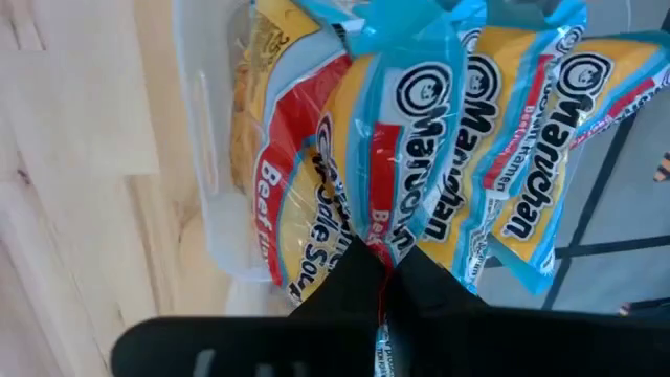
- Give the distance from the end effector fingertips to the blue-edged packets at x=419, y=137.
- 4.1 centimeters.
